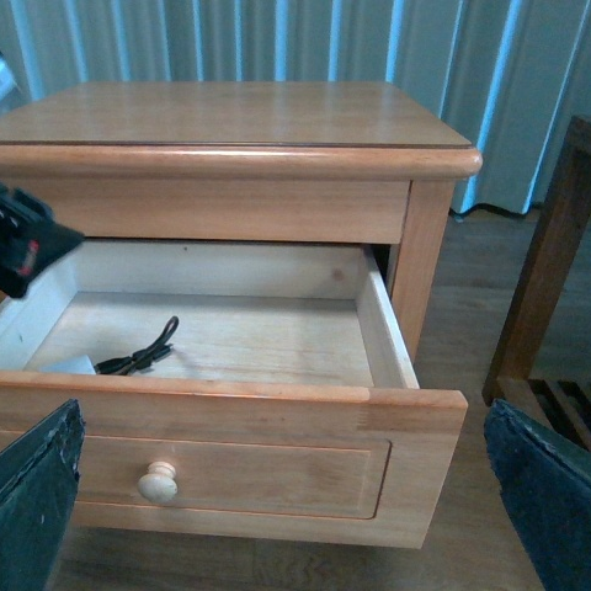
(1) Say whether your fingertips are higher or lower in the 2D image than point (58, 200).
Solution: lower
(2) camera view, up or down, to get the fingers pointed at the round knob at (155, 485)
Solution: down
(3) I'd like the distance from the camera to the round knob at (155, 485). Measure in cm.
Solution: 31.3 centimetres
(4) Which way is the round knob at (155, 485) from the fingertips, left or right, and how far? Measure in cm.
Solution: 5.9 centimetres to the left
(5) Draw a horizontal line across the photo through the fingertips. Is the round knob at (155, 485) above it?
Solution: no
